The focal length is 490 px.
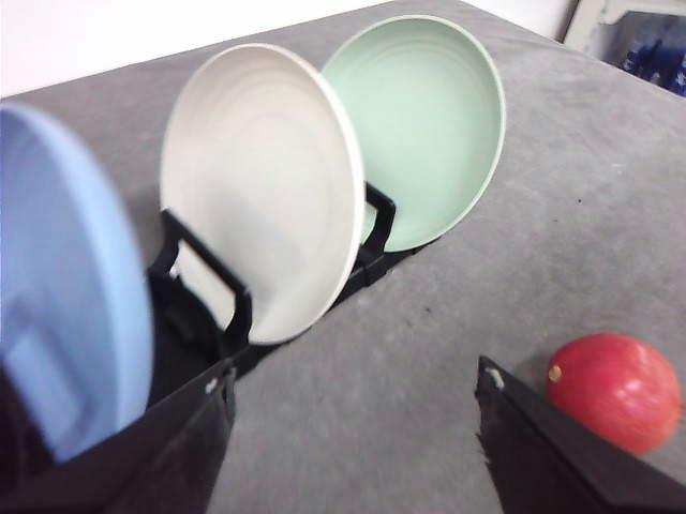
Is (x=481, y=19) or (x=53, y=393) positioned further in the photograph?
(x=481, y=19)

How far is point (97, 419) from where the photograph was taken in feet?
0.959

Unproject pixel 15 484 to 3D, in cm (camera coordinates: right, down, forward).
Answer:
(-19.4, 13.0, 27.4)

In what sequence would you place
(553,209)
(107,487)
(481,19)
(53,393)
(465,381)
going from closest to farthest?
(107,487)
(53,393)
(465,381)
(553,209)
(481,19)

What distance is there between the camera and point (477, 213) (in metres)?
0.524

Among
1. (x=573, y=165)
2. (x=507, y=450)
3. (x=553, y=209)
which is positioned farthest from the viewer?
(x=573, y=165)

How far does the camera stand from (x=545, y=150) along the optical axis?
62.4 cm

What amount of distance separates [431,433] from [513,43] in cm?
75.2

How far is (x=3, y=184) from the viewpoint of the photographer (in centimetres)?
31.1

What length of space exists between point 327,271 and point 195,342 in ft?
0.385

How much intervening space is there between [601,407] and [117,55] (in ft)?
2.222

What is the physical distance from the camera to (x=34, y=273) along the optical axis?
33.0 centimetres

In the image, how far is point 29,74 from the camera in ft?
1.911

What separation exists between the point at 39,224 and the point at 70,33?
39.5cm

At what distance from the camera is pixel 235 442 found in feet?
1.082

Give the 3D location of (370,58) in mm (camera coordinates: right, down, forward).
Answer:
(13, -186, 457)

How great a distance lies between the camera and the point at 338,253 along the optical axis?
0.322 m

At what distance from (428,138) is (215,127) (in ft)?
0.598

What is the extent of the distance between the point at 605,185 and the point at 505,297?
24.3cm

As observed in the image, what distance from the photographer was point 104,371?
0.952ft

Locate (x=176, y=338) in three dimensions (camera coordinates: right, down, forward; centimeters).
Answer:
(-13.8, 6.3, 37.2)

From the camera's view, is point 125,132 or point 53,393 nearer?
point 53,393

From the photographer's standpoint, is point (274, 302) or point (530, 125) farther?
point (530, 125)
